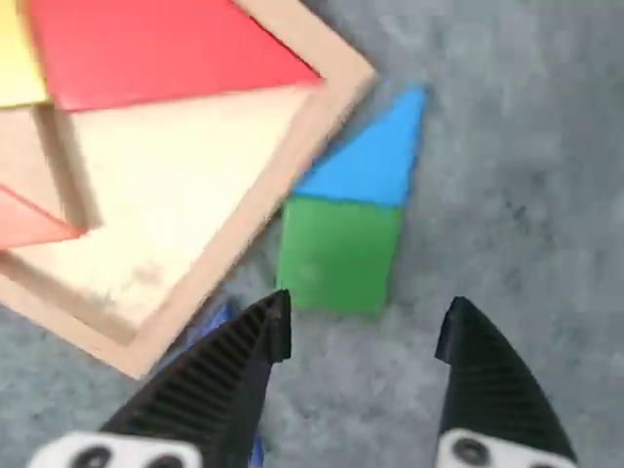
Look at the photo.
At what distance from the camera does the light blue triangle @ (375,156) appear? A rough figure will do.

Maybe 128 mm.

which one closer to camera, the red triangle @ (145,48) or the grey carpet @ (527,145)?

That's the red triangle.

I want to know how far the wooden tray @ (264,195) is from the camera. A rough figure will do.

It's 127 mm away.

